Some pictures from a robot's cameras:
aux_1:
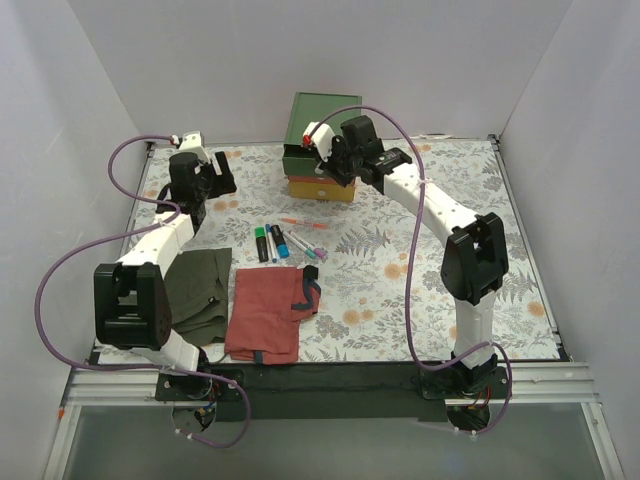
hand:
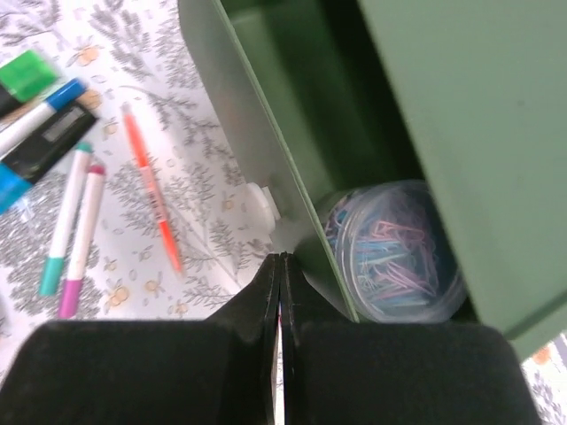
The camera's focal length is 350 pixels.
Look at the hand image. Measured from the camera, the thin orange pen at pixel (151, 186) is 295 mm away.
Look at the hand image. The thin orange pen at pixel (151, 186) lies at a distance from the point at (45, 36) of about 145 mm.
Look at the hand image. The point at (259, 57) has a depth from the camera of 219 mm.
